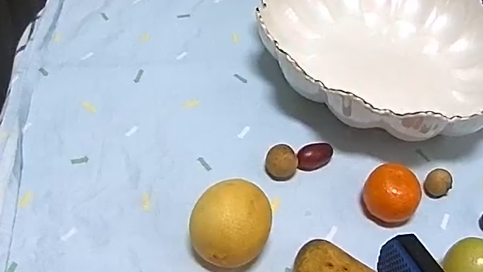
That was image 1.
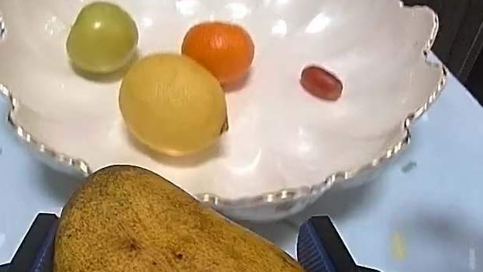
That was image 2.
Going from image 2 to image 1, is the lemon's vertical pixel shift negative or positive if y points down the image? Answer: positive
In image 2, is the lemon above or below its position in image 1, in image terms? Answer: above
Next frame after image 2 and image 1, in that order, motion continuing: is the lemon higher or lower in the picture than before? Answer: lower
